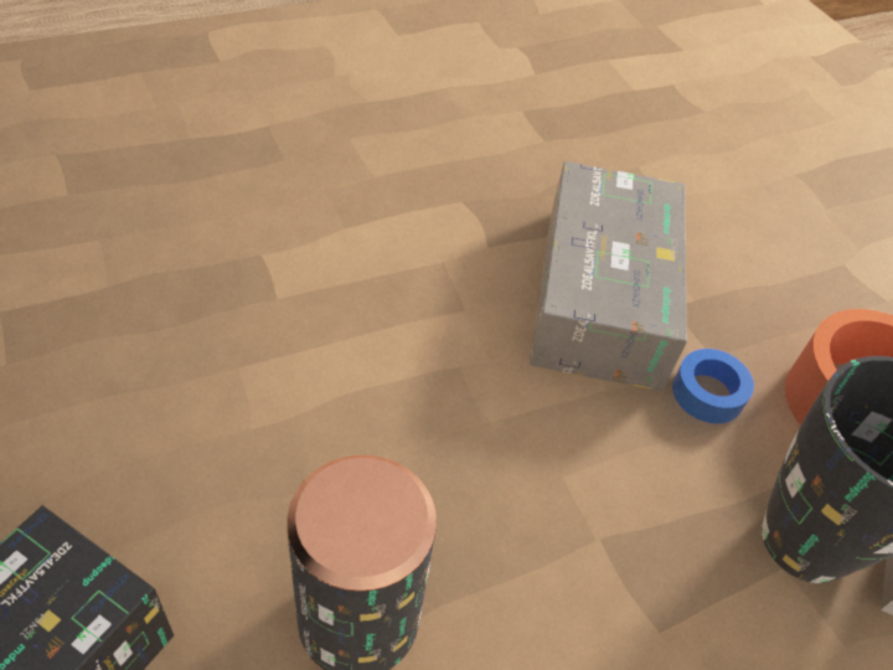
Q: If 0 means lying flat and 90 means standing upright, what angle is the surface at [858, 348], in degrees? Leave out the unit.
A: 90
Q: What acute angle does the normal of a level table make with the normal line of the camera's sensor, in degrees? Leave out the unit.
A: 40
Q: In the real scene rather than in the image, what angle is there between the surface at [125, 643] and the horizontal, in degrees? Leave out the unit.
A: 90
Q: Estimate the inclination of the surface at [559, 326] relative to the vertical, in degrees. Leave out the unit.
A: 0
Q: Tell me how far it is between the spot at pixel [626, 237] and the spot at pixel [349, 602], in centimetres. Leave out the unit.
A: 34.7
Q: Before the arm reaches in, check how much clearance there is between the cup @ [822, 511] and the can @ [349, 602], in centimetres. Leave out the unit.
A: 20.1
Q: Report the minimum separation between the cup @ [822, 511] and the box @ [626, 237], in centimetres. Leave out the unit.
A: 9.2
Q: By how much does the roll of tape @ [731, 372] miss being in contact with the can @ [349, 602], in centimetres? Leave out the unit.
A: 22.9
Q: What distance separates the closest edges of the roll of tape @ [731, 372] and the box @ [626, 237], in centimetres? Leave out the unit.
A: 0.7
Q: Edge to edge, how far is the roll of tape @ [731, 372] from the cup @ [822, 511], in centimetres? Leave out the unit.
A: 5.9
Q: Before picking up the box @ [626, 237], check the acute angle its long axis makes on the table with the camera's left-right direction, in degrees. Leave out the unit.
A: 80
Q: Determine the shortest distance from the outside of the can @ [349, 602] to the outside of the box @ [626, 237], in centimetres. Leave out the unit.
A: 18.0
